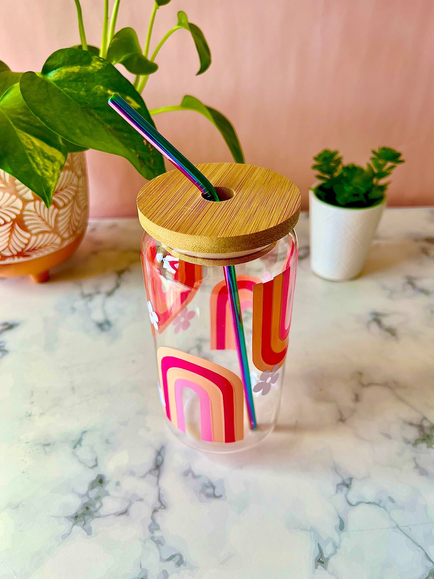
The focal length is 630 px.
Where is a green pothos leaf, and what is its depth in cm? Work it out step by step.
Position in the image: (89, 107)
Edge pixels: (43, 68), (164, 168)
Apparent size = √((164 − 43)² + (168 − 68)²) = 157 px
Physical size ≈ 8.0 cm
Distance from the camera = focal length × physical size / apparent size = 630 × 8.0 / 157 = 32.1 cm
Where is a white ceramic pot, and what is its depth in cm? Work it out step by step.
Position in the image: (340, 238)
Edge pixels: (330, 278), (347, 208)
Apparent size = √((347 − 330)² + (278 − 208)²) = 72 px
Physical size ≈ 5.5 cm
Distance from the camera = focal length × physical size / apparent size = 630 × 5.5 / 72 = 48.1 cm
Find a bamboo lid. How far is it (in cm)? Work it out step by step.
Position in the image: (223, 219)
Edge pixels: (139, 214), (299, 205)
Apparent size = √((299 − 139)² + (214 − 205)²) = 160 px
Physical size ≈ 7.5 cm
Distance from the camera = focal length × physical size / apparent size = 630 × 7.5 / 160 = 29.5 cm
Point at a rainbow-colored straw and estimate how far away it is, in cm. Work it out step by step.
Position in the image: (210, 196)
Edge pixels: (117, 94), (254, 428)
Apparent size = √((254 − 117)² + (428 − 94)²) = 361 px
Physical size ≈ 16.8 cm
Distance from the camera = focal length × physical size / apparent size = 630 × 16.8 / 361 = 29.3 cm
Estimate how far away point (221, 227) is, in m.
0.281
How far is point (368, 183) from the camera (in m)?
0.452
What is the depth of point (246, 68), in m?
0.505
